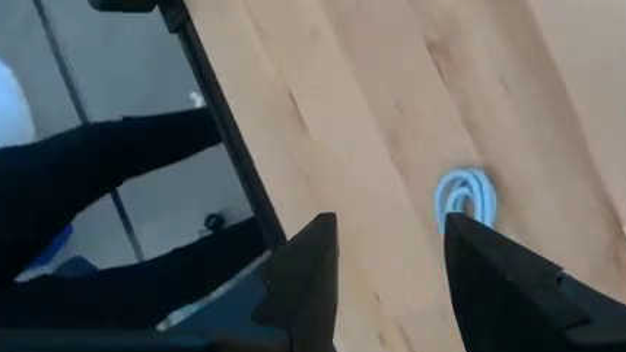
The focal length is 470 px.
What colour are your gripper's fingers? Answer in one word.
Black
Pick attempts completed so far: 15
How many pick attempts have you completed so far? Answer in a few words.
15 pick attempts
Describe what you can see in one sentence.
A looped light blue cord lies on a wooden tabletop near my dark gripper fingers, with a person's dark-clothed legs visible beyond the table's edge.
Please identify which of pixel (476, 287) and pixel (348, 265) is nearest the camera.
pixel (476, 287)
